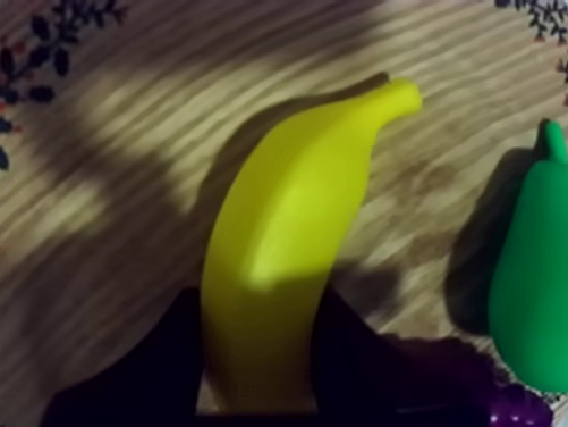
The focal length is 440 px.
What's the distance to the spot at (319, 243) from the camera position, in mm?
111 mm

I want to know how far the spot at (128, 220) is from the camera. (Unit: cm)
13.2 cm

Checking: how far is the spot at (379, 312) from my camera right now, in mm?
163 mm

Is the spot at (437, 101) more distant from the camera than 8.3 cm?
yes

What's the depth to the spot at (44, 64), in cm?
10.9 cm

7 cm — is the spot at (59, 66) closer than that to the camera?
no

